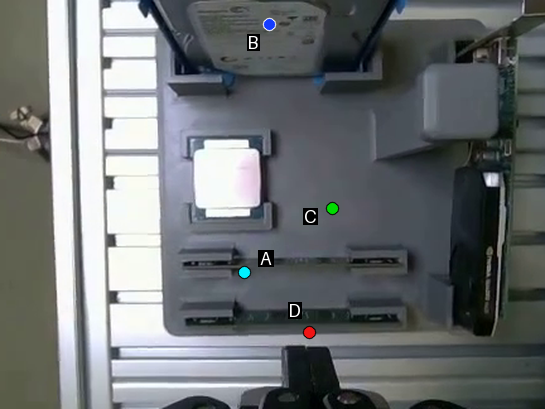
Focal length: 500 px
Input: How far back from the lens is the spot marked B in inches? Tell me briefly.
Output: That's 9.2 inches.
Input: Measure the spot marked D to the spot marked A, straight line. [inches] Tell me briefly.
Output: My estimate is 2.4 inches.
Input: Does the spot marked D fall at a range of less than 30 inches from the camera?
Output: yes
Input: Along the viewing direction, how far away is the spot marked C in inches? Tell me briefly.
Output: It's roughly 13.0 inches from the lens.
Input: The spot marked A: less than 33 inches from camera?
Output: yes
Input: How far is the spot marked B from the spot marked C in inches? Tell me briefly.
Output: Roughly 5.4 inches.
